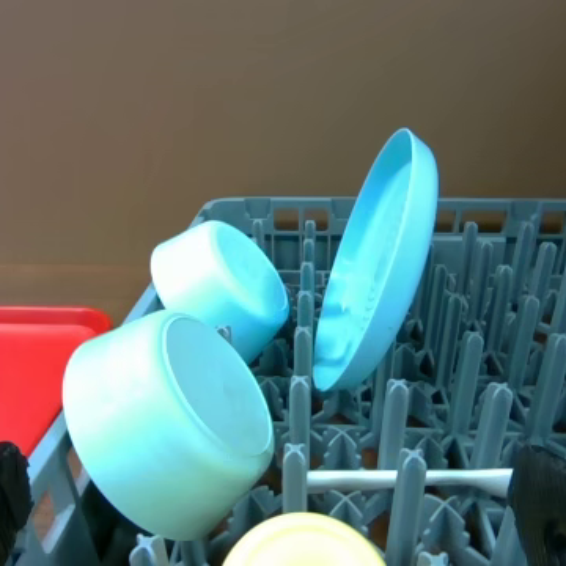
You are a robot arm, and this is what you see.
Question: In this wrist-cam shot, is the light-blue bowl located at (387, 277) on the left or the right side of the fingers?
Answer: right

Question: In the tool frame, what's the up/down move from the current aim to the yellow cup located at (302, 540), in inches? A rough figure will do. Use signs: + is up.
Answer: -3

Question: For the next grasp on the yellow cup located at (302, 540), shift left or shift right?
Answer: right

